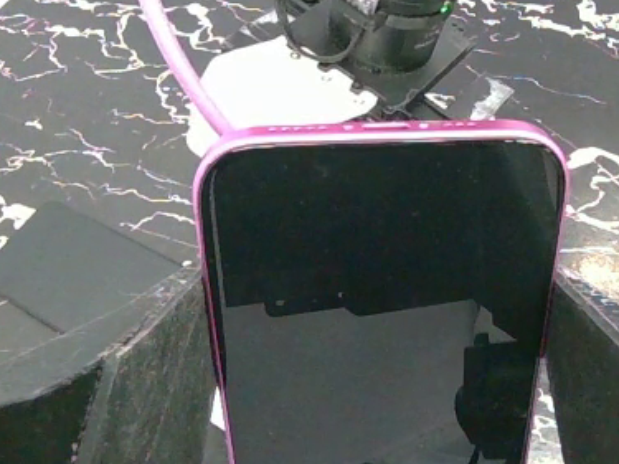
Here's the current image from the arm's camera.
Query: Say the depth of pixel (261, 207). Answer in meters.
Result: About 0.122 meters
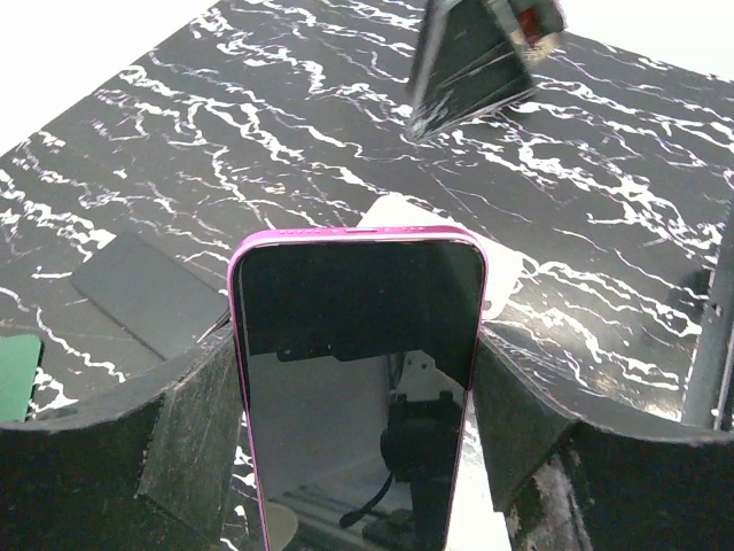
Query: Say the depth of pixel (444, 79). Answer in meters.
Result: About 0.243 meters
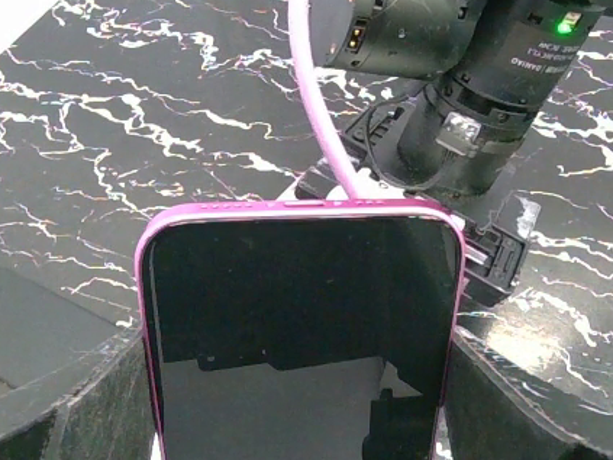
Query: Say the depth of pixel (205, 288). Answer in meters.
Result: About 0.121 meters
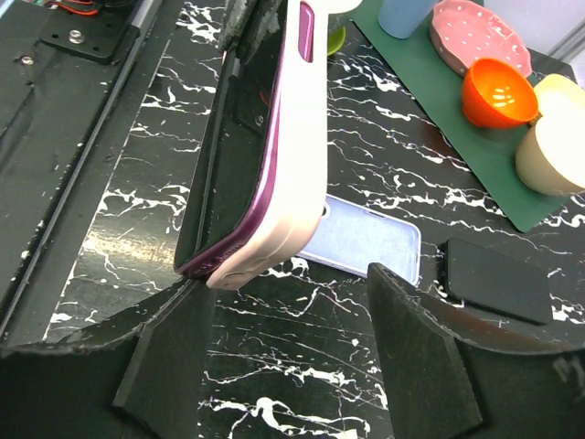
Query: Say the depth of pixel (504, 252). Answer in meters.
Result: About 0.444 meters
